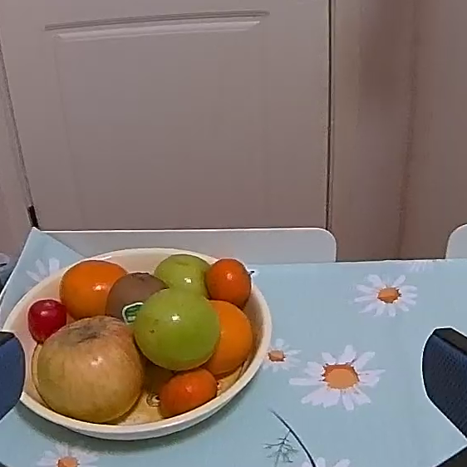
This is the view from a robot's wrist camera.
- If I want to set a napkin beside the green apple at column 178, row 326 on the side facing the small red fruit at column 44, row 308, which side of the green apple is that in the image, left or right?
- left
- Consider two statements: the big orange at column 86, row 286 is to the right of the green apple, and the big orange at column 86, row 286 is to the left of the green apple. Which statement fails, the second claim or the first claim?
- the first claim
